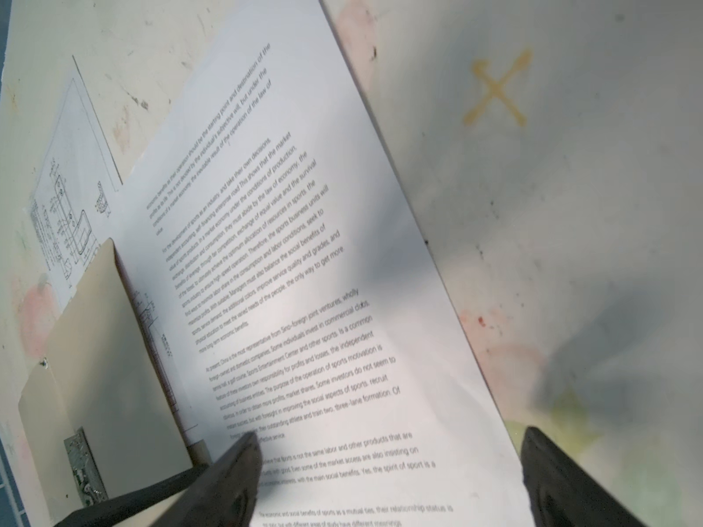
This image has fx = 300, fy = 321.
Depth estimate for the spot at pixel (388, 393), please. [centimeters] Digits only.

13.2

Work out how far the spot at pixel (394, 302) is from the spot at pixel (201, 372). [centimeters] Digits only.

16.3

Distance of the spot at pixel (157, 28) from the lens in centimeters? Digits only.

20.1

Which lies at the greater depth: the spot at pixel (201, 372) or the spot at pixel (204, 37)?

spot at pixel (201, 372)

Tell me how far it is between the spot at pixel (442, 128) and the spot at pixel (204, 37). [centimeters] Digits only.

14.9

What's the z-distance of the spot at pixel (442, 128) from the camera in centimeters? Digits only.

10.7

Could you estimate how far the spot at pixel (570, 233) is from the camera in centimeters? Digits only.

8.7

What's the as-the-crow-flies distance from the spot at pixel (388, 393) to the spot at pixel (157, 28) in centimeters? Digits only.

24.1

